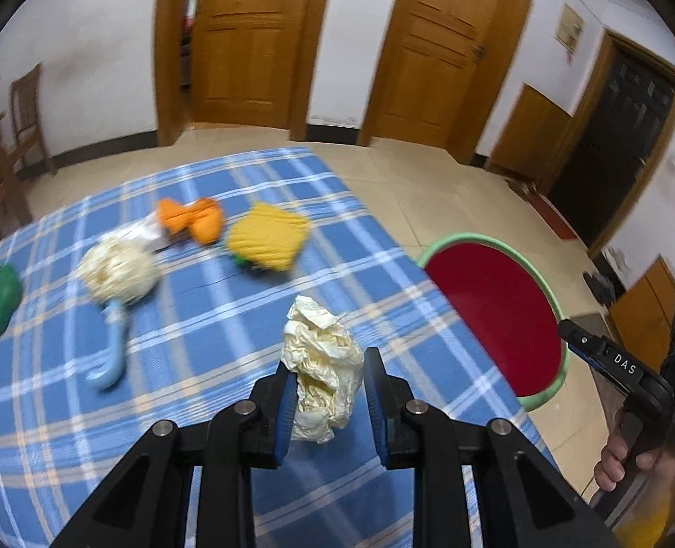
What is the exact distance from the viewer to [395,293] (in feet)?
0.797

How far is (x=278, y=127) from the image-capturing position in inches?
69.51

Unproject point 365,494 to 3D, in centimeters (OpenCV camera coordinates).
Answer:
(1.8, 13.7, 13.4)

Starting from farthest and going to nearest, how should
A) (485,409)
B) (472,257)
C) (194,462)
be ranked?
(472,257)
(485,409)
(194,462)

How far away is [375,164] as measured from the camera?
5.310 feet

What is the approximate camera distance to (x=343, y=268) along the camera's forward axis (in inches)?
9.94

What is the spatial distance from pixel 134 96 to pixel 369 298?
191.6cm

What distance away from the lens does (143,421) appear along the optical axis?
13.5cm

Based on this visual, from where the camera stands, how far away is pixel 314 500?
5.02 inches

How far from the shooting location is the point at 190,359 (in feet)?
0.566

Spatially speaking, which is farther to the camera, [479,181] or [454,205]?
[479,181]

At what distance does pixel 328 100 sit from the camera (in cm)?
148.3

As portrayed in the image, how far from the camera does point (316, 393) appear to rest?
10.2 cm

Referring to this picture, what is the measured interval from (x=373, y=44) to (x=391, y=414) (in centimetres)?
181.0

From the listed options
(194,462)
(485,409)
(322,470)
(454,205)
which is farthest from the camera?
(454,205)

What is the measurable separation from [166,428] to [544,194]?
3.119m

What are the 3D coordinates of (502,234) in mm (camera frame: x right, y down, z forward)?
(966, -239, 1425)

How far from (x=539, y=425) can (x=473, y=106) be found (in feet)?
7.011

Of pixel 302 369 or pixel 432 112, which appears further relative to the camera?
pixel 432 112

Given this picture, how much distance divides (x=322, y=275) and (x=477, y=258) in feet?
0.849

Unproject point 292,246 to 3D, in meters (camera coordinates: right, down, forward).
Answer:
(-0.036, -0.022, 0.221)

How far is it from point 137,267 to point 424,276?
0.833 feet

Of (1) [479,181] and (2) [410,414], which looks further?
(1) [479,181]
